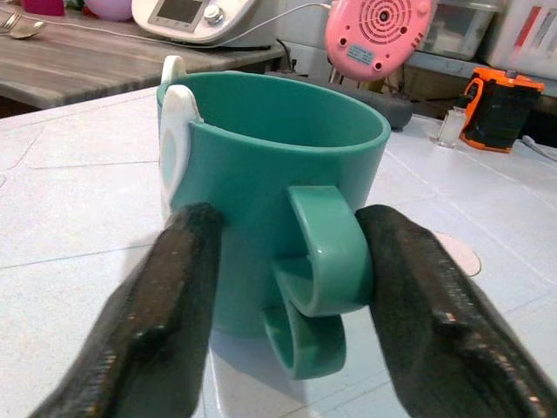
<question>Who is nearer to the camera, the surface at 18,87 or the surface at 229,390?</question>
<answer>surface at 229,390</answer>
<question>i need the depth for the surface at 72,248
Report lengths in millimeters. No need to be exact.</question>
<answer>191</answer>
<question>If I'm looking through this camera, how far away is the surface at 456,250, in millimeters? No need to be exact.</question>
<answer>246</answer>
<question>depth of the surface at 249,184
Report lengths in millimeters. No need to be exact.</question>
<answer>97</answer>
<question>Need depth of the surface at 100,322 from the camera. Report lengths in millimeters. No need to be exact.</question>
<answer>63</answer>
<question>Please report the distance between the lens and the surface at 209,232. Report lengths in millimeters. No need to be exact.</question>
<answer>88</answer>
